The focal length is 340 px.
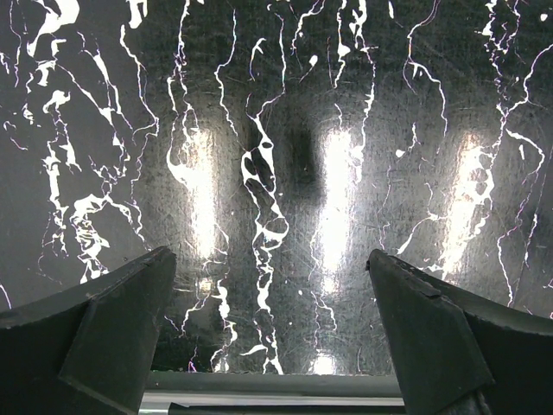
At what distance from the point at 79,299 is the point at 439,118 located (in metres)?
0.244

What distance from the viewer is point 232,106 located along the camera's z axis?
23.7 cm

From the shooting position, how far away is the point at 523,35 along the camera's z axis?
225 mm

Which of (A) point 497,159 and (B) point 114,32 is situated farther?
(A) point 497,159

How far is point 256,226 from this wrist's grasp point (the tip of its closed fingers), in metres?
0.112

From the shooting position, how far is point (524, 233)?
0.861 feet

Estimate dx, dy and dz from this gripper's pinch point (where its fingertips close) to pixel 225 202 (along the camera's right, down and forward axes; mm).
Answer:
(-38, -25, 106)

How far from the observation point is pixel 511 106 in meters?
0.237

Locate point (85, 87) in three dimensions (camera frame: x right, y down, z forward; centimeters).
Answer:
(-13.4, -8.6, 23.3)

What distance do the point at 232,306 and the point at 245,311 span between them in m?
0.012

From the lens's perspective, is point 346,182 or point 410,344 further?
point 346,182

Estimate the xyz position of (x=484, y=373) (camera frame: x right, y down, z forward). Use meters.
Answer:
(0.043, 0.034, 0.070)

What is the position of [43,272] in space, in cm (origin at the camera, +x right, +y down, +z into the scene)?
(-19.0, 5.0, 27.1)

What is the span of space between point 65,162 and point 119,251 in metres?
0.077

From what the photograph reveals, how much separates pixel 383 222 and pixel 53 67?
261 mm

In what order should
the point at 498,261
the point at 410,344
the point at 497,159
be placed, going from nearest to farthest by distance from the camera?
the point at 410,344
the point at 497,159
the point at 498,261

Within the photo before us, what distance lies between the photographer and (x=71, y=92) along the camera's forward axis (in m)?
0.234

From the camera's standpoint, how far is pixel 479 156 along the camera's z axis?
246mm

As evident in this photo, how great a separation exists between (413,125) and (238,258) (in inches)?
6.47

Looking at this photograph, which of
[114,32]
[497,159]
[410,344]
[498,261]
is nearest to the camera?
[410,344]

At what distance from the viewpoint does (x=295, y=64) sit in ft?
0.754

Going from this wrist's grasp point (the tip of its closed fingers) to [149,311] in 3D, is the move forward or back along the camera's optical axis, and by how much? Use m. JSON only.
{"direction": "back", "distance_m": 0.031}

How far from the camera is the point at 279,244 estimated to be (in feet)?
0.868

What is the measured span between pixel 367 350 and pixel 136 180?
236 millimetres

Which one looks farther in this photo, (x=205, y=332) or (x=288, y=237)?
(x=205, y=332)

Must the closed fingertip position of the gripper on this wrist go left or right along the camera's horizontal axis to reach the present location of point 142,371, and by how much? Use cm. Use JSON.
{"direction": "left", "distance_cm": 4.4}

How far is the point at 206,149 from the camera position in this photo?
24.5cm
